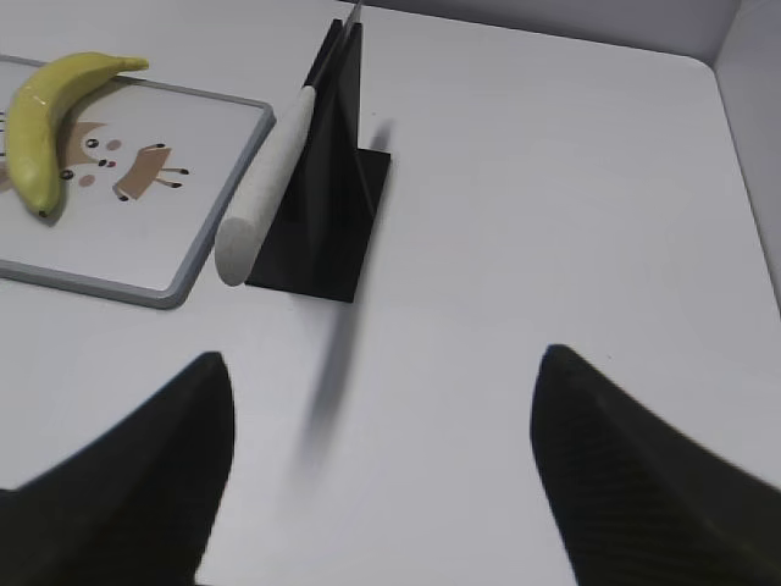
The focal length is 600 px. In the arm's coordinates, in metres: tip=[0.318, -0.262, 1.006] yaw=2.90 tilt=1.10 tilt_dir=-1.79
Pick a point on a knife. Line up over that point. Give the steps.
Knife: pixel (270, 202)
Where the gripper would land: below the image
Error right in the image ≈ -0.055 m
Error up in the image ≈ 0.146 m
Image right, in the arm's axes = (cos(yaw), sin(yaw)) = (cos(2.90), sin(2.90)) = (-0.971, 0.239)
Image up, in the arm's axes = (-sin(yaw), cos(yaw)) = (-0.239, -0.971)
Move = error right × image right + error up × image up = -0.055 × (-0.971, 0.239) + 0.146 × (-0.239, -0.971) = (0.019, -0.155) m
New position = tip + move = (0.318, -0.262) + (0.019, -0.155) = (0.337, -0.417) m
Length of the move = √(0.019² + (-0.155)²) = 0.156 m
Lined up already (within 0.02 m)? 0.156 ≥ 0.02, so no
